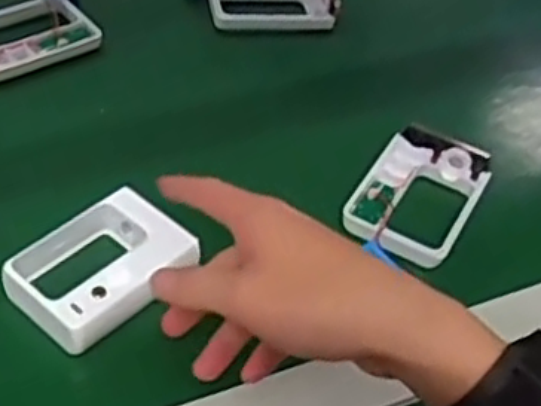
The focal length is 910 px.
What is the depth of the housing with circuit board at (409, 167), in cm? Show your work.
Opposite edges: (454, 138), (390, 254)
True size ≈ 8.4 cm
Size in pixels = √((454 - 390)² + (254 - 138)²) = 132 px
Distance from the camera = focal length × true size / size in pixels = 910 × 8.4 / 132 = 57.9 cm
